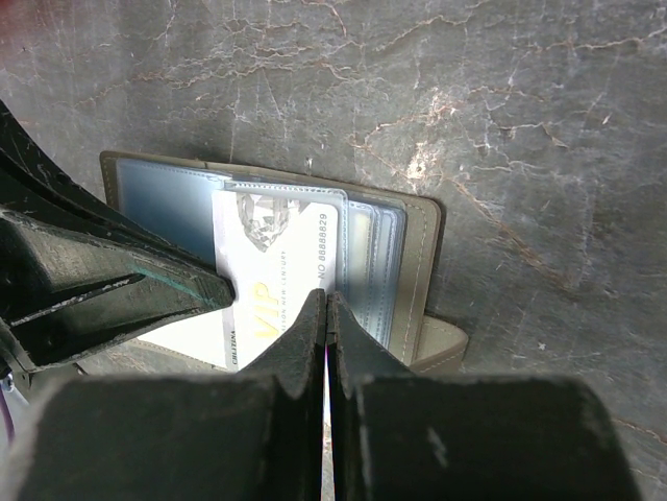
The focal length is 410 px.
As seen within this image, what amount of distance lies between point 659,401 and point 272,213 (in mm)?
132

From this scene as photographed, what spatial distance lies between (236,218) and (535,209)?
10.6 cm

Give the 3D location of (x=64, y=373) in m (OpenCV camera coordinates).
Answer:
(-0.230, 0.104, 0.347)

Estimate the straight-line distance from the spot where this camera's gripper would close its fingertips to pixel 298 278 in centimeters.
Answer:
1.5

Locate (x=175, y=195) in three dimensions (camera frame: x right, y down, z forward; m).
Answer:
(-0.067, -0.024, 0.176)

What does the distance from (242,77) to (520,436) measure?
164 mm

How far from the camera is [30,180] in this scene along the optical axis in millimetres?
152

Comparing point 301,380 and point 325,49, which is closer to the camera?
point 301,380

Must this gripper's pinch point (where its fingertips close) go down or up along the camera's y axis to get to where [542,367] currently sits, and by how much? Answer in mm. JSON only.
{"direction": "down", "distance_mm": 19}

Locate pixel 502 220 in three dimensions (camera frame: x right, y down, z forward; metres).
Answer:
(0.052, -0.009, 0.123)

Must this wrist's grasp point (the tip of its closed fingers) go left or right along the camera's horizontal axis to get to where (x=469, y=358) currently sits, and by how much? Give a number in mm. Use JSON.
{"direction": "right", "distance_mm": 50}

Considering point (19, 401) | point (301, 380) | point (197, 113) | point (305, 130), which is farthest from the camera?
point (19, 401)

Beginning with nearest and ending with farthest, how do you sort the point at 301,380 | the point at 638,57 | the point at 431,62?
the point at 301,380
the point at 638,57
the point at 431,62

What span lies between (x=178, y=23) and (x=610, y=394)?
211mm

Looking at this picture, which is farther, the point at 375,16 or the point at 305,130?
the point at 305,130

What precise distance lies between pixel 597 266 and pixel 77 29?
264 millimetres

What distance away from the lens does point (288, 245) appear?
0.505 ft

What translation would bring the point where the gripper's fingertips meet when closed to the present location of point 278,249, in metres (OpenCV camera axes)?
(-0.018, -0.018, 0.007)

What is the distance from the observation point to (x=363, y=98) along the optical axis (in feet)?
0.450

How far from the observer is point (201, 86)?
0.177 meters

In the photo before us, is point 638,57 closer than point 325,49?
Yes

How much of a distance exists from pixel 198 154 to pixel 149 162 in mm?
22

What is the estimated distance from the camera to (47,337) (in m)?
0.164

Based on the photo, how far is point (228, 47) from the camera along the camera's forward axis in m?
0.163

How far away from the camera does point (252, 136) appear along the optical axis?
0.551 ft

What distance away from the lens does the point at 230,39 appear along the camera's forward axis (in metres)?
0.162

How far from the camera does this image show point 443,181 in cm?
13.0
